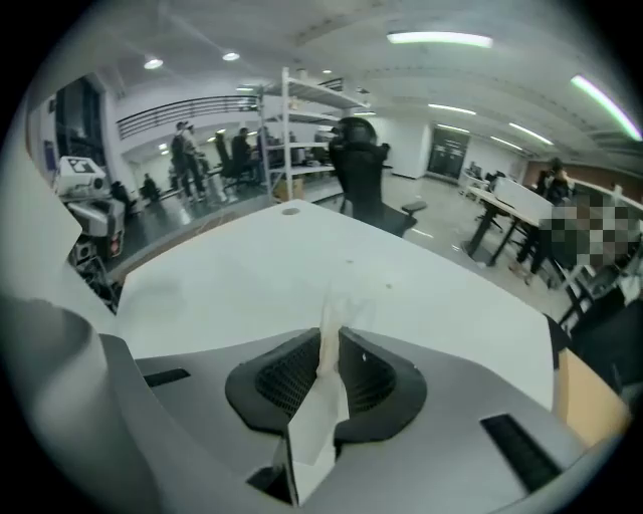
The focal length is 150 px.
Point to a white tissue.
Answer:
[325, 397]

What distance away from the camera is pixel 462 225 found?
7.149 ft

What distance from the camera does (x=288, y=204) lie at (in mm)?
494

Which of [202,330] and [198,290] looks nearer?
[202,330]

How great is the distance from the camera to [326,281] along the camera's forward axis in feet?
0.754

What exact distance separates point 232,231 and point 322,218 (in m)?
0.243

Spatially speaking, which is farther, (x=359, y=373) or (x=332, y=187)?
(x=332, y=187)

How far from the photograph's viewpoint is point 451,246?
1.684 meters

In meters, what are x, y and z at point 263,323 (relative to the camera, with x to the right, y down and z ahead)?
(-0.082, 0.085, 0.173)

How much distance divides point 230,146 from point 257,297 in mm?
3548

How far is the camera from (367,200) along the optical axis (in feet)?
2.795

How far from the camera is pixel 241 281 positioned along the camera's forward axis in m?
0.227

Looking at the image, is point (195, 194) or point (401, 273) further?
point (195, 194)

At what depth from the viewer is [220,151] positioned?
2.164m

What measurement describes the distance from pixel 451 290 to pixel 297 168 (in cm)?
240.7

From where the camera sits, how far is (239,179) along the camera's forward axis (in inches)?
108.93

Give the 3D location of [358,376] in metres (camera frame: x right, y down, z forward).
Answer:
(0.018, 0.073, 0.076)

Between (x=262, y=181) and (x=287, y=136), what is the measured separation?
1.621m
